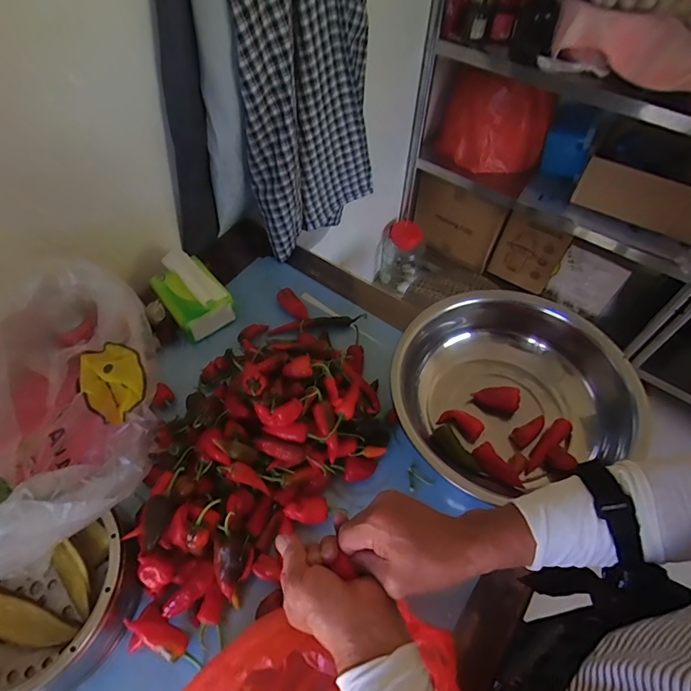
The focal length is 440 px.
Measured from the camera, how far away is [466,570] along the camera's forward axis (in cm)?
35.5

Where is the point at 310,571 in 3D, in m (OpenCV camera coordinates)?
(-0.030, 0.197, 0.380)

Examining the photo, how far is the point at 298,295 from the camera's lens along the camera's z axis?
33.70 inches

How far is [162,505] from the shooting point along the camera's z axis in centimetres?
54.8

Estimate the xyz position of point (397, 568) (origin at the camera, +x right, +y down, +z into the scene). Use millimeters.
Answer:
(43, 182, 356)

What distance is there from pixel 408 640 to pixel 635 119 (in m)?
1.31

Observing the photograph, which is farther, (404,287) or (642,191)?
(404,287)

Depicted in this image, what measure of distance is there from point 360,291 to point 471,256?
39.13 inches

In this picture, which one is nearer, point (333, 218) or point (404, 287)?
point (333, 218)

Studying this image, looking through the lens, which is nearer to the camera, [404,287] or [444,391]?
[444,391]

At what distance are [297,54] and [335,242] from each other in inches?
40.86

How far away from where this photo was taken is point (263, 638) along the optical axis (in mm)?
472

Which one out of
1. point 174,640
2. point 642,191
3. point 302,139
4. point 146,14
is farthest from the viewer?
point 642,191

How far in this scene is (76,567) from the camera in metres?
0.53

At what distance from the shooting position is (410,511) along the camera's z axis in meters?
0.39

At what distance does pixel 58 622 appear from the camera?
50.6 centimetres

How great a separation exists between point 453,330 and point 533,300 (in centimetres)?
14.3

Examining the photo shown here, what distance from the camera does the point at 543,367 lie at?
739 millimetres

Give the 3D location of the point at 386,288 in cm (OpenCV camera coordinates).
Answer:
(17.3, -23.9, 183.8)

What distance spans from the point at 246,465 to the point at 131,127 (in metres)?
0.63

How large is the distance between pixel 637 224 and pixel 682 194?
12.3 centimetres

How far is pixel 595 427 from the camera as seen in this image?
583 mm

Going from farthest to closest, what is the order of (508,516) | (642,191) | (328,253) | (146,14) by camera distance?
(328,253), (642,191), (146,14), (508,516)
